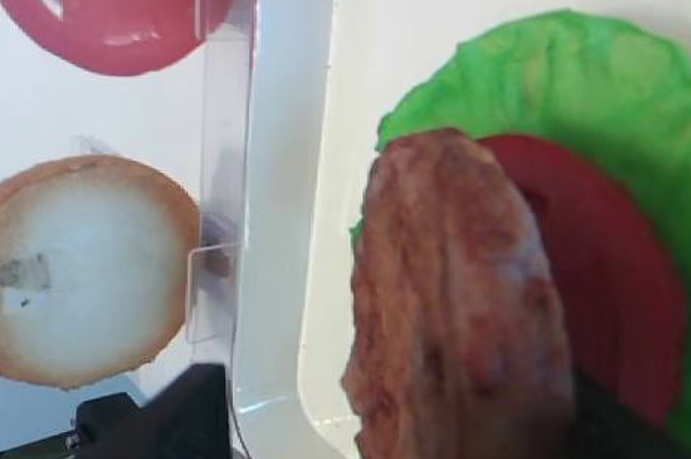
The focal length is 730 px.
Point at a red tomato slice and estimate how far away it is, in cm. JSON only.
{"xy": [612, 268], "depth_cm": 13.9}
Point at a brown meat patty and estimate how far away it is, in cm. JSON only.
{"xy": [457, 382], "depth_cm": 10.7}
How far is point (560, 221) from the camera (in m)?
0.15
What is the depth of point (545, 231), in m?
0.15
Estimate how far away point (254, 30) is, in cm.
23.3
